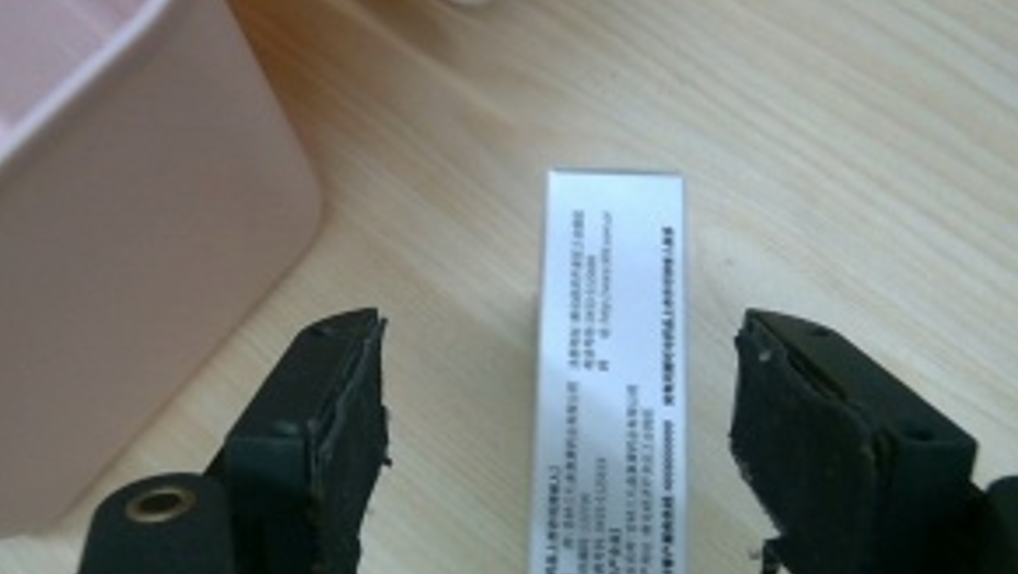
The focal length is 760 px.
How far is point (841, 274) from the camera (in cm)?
24.4
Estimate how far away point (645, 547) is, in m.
0.138
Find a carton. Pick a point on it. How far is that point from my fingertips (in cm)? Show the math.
Where the fingertips would meet: pixel (552, 361), depth ≈ 11.2 cm
Carton: pixel (610, 460), depth ≈ 14.3 cm
Ahead = object depth - fingertip depth = 14.3 - 11.2 = 3.1 cm
Right of the fingertips ≈ 1.3 cm
Down from the fingertips ≈ 2.0 cm
Straight-line distance = √(ahead² + right² + down²) = √(3.1² + 1.3² + 2.0²) = 3.9 cm
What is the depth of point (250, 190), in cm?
19.3
